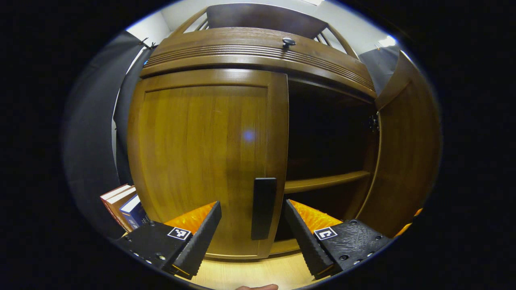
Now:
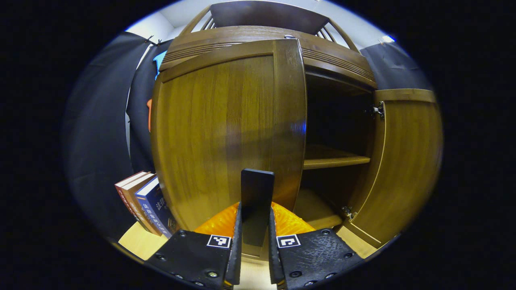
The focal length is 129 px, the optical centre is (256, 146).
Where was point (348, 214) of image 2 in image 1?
hidden
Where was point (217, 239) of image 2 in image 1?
on the gripper
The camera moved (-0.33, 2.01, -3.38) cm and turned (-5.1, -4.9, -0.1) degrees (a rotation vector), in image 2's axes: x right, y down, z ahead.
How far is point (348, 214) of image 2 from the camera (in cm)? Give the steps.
In image 1: hidden, so can't triangulate
Estimated depth ≈ 28.0 cm
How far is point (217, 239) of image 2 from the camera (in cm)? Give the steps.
In image 1: it moves with the camera, so can't triangulate
Estimated depth ≈ 6.0 cm
